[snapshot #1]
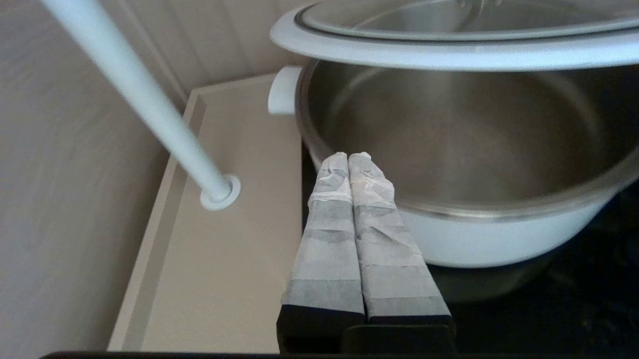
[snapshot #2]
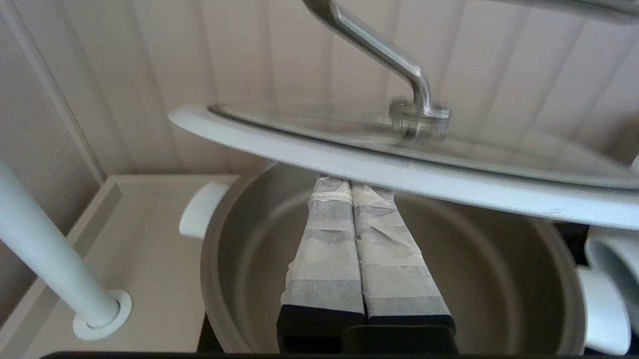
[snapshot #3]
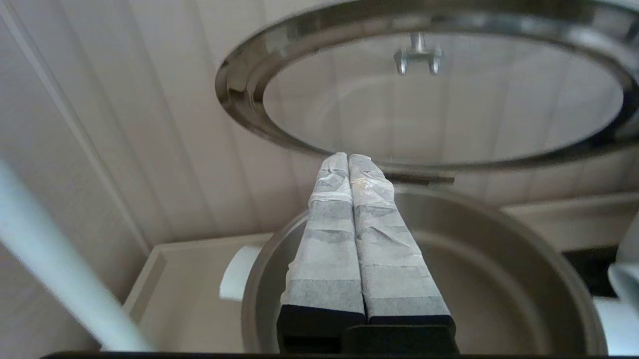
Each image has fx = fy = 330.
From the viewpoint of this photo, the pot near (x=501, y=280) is 393 mm away.
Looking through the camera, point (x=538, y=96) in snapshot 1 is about 390 mm away.
